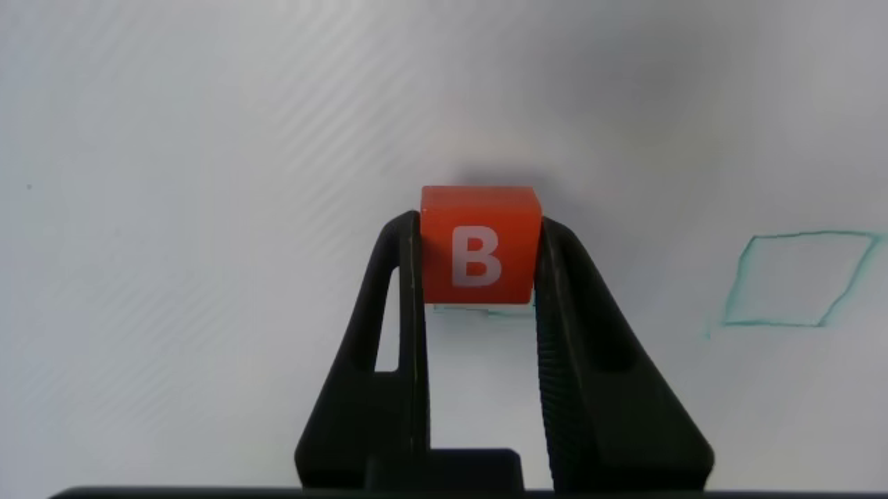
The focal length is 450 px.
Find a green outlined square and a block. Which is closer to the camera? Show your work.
Green outlined square: pixel (797, 277), depth ~ 16.5 cm
Block: pixel (479, 221), depth ~ 11.6 cm
Depths: 11.6 < 16.5
Closer: block
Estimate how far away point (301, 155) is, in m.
0.152
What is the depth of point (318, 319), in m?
0.183
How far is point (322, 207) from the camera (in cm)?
16.1
